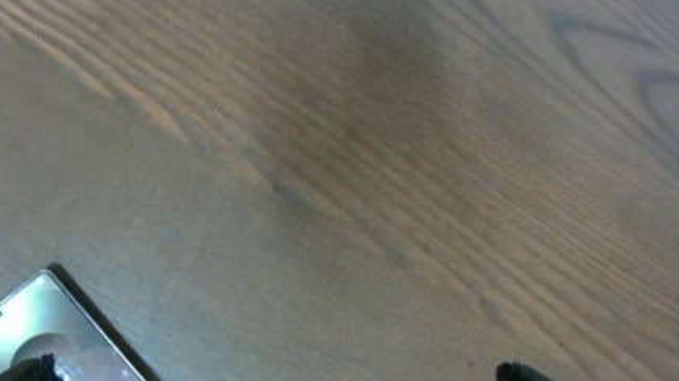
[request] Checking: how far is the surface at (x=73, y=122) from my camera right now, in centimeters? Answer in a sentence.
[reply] The camera is separated from the surface at (x=73, y=122) by 32.9cm.
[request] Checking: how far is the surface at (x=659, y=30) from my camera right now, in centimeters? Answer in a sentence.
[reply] The camera is separated from the surface at (x=659, y=30) by 48.1cm.
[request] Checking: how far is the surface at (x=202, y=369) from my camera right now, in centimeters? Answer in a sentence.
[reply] The camera is separated from the surface at (x=202, y=369) by 32.6cm.
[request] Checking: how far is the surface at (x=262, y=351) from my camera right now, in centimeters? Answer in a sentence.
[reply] The camera is separated from the surface at (x=262, y=351) by 33.9cm.
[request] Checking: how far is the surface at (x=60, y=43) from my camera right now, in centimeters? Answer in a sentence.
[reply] The camera is separated from the surface at (x=60, y=43) by 33.6cm.
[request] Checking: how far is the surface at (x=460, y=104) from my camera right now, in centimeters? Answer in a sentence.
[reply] The camera is separated from the surface at (x=460, y=104) by 41.3cm.
